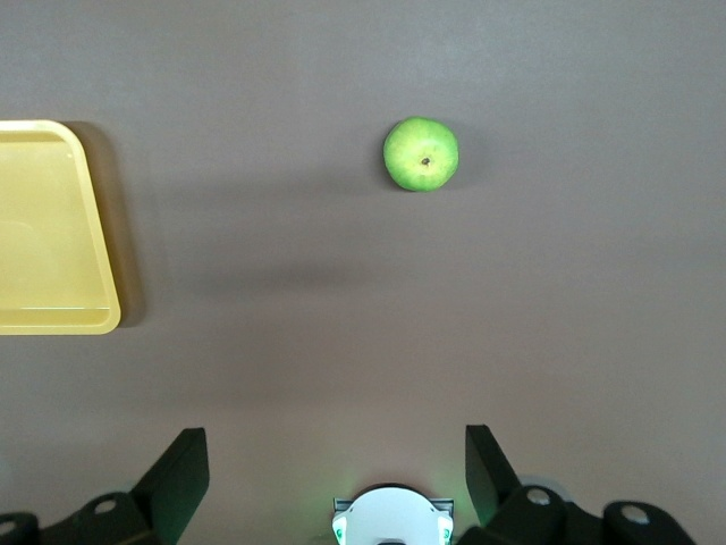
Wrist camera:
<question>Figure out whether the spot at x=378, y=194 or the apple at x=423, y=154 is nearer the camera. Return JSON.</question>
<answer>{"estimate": "apple at x=423, y=154"}</answer>
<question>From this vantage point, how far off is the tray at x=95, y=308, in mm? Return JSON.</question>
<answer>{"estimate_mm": 579}</answer>
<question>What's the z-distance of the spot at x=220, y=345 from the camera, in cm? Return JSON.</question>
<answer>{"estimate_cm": 59.8}</answer>
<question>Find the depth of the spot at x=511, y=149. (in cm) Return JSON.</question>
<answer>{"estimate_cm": 49.2}</answer>
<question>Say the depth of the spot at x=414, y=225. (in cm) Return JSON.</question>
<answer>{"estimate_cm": 52.7}</answer>
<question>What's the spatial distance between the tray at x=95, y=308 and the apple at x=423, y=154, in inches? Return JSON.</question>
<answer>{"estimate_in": 18.5}</answer>
